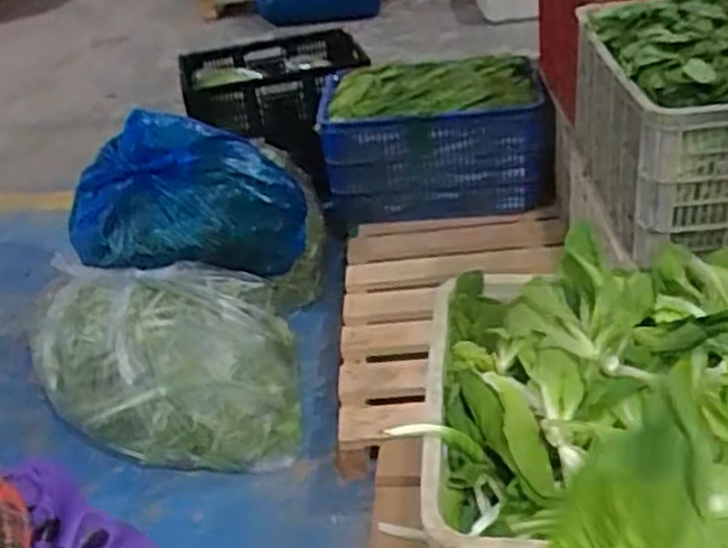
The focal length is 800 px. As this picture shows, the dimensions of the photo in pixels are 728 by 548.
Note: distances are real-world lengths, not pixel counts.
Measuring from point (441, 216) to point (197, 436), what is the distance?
2.785ft

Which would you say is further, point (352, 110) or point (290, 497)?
point (352, 110)

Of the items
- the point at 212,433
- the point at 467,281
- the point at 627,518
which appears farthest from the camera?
the point at 212,433

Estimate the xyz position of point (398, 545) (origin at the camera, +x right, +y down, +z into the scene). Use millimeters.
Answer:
(47, 371, 1094)

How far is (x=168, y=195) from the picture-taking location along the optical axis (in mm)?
1697

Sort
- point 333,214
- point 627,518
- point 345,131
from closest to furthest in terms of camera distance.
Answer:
1. point 627,518
2. point 345,131
3. point 333,214

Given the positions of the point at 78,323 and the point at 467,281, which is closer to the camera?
the point at 467,281

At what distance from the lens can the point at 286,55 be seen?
2.295m

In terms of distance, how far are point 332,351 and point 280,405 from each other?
0.948 ft

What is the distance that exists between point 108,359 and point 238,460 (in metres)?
0.329

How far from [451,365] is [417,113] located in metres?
1.161

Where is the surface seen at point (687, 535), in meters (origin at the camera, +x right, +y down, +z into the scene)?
(0.117, 0.095, 0.289)

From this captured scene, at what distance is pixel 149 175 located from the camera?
1695 mm

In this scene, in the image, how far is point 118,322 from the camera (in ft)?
5.285

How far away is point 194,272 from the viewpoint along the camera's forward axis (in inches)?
67.47

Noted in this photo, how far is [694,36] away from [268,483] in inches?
44.99

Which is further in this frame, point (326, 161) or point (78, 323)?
point (326, 161)

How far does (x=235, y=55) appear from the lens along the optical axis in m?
2.296

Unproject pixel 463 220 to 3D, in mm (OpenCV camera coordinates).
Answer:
(254, -138, 2051)

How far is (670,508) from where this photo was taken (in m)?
0.291

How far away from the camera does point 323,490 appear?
159.6 cm

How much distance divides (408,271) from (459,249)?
0.614 ft

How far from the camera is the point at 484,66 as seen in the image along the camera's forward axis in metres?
2.027
